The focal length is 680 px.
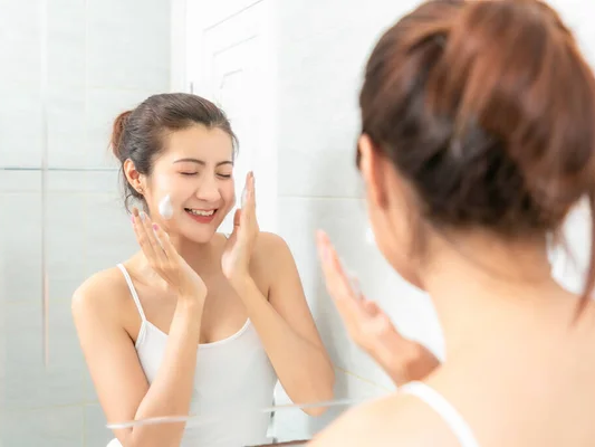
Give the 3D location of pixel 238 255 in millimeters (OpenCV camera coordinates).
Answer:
(-72, 39, 831)

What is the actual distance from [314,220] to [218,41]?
25cm

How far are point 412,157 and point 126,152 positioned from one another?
43 cm

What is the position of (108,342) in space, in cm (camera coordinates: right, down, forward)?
(-21, 14, 78)

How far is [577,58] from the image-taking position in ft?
1.53

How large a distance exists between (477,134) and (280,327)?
0.47 meters

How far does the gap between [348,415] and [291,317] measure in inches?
16.2

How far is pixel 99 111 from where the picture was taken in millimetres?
813

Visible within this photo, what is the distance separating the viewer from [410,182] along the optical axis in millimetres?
487

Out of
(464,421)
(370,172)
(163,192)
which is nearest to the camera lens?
(464,421)

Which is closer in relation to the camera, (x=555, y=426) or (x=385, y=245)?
(x=555, y=426)

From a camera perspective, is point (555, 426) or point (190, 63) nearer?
point (555, 426)

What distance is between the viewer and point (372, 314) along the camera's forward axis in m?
0.66

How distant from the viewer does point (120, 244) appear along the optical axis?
31.7 inches

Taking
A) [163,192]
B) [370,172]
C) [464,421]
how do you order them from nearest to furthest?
[464,421] → [370,172] → [163,192]

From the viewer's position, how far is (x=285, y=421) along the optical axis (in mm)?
864

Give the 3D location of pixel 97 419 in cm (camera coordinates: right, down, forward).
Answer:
(-24, 23, 82)

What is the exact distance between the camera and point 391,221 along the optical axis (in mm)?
524

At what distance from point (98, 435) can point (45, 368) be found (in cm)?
11

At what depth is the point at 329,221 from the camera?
0.88 metres

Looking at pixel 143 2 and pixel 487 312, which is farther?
pixel 143 2

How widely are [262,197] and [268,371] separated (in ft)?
0.71

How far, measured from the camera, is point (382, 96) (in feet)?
1.59
